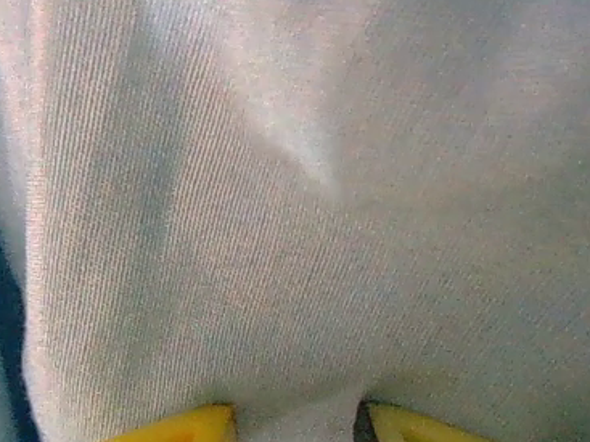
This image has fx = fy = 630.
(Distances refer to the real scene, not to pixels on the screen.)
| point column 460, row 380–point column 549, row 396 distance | 1 centimetre |
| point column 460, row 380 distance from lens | 8 centimetres |
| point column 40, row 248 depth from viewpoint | 9 centimetres |
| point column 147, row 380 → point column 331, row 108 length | 5 centimetres |
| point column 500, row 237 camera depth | 7 centimetres |
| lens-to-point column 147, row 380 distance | 9 centimetres |
